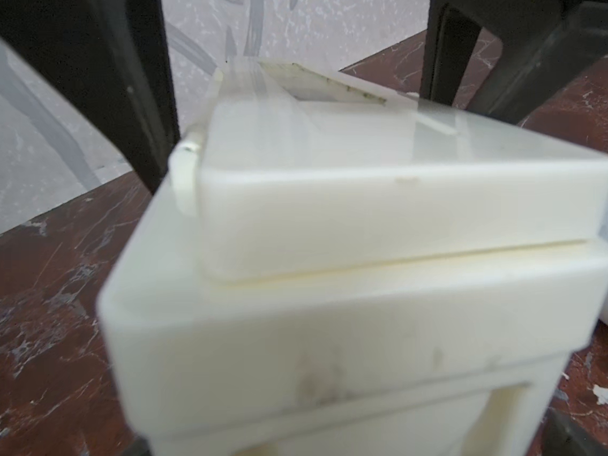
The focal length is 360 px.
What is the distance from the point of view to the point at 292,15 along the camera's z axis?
52.7 centimetres

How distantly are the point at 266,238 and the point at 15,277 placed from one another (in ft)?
1.46

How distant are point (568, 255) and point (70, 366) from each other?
12.67 inches

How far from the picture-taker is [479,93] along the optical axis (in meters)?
0.10

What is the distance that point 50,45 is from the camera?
0.07m

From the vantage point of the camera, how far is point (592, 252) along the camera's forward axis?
0.05 metres

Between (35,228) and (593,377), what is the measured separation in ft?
1.78

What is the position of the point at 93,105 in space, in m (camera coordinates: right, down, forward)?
(-0.041, -0.023, 0.079)

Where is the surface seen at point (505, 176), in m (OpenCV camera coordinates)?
(0.030, -0.007, 0.049)

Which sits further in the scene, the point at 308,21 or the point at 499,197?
the point at 308,21

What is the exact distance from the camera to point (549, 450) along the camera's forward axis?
82mm

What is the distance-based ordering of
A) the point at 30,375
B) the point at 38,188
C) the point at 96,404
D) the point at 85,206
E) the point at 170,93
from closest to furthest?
the point at 170,93, the point at 96,404, the point at 30,375, the point at 85,206, the point at 38,188

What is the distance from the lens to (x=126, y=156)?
9.2 centimetres

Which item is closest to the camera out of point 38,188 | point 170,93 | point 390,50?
point 170,93

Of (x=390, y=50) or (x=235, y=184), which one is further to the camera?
(x=390, y=50)

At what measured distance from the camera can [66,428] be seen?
24.8cm

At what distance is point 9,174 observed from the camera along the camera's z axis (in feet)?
1.61

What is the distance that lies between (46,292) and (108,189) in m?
0.15

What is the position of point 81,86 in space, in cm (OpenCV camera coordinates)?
(-4.1, -2.5, 7.5)

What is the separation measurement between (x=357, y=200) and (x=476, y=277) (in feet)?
0.07

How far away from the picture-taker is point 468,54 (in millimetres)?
121

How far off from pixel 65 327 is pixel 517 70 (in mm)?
353

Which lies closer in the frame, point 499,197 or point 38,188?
point 499,197
